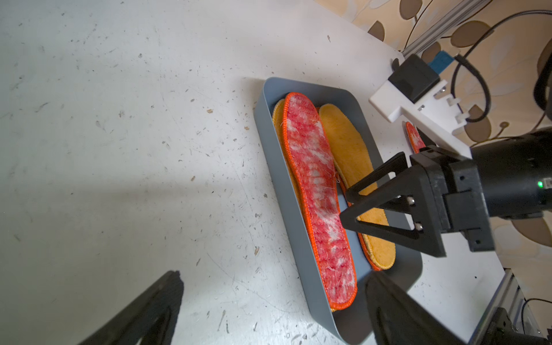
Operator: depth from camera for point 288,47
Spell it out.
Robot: thirty-four centimetres
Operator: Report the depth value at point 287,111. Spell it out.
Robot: twenty-two centimetres
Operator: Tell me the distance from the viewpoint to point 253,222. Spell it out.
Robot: twenty centimetres
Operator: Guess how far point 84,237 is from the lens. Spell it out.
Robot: thirteen centimetres
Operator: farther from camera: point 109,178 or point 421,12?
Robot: point 421,12
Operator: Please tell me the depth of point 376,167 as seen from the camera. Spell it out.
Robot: thirty centimetres
